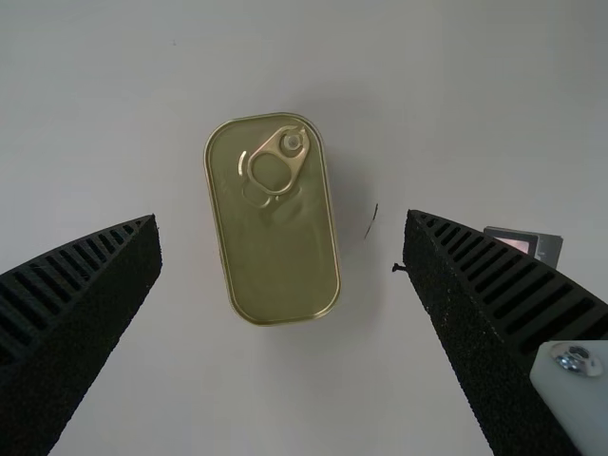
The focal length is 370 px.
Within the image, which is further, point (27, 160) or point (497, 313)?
point (27, 160)

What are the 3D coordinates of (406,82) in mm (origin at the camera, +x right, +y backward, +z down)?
(60, -219, -86)

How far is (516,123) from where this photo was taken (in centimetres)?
22.3

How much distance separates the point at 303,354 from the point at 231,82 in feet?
0.569

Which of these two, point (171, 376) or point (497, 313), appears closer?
point (497, 313)

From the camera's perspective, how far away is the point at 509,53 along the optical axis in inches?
8.55

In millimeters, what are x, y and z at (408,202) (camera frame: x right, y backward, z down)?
(63, -228, -15)

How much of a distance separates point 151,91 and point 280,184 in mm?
107

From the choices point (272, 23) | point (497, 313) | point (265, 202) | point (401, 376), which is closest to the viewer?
point (497, 313)

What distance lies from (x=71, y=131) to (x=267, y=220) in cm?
13.9

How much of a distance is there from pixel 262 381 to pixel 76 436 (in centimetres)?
13.4

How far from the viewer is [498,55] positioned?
0.217 metres

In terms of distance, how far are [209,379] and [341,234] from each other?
0.128m

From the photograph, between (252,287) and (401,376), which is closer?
(252,287)

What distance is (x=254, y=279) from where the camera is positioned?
0.188 metres

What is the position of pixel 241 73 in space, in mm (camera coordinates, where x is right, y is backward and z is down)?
(-37, -219, -91)

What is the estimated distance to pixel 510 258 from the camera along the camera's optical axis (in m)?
0.086

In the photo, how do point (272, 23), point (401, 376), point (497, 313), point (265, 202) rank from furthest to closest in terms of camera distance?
point (401, 376), point (272, 23), point (265, 202), point (497, 313)

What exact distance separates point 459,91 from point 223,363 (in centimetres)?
22.2

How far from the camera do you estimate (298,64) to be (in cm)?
21.8

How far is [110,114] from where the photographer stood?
22.2 cm

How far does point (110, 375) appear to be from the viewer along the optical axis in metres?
0.244

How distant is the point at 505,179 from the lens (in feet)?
0.743
